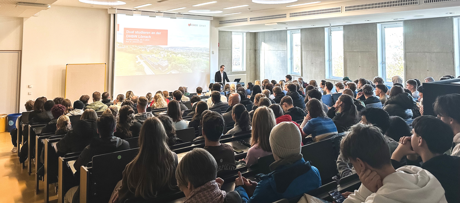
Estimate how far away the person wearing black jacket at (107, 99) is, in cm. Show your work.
Edge pixels: (103, 92), (109, 106)
Real span ≈ 33.0 cm
Span in pixels = √((109 − 103)² + (106 − 92)²) = 15 px
Focal length ≈ 310 px
Distance from the camera = focal length × real span ÷ span in pixels = 310 × 33.0 ÷ 15 = 682.0 cm
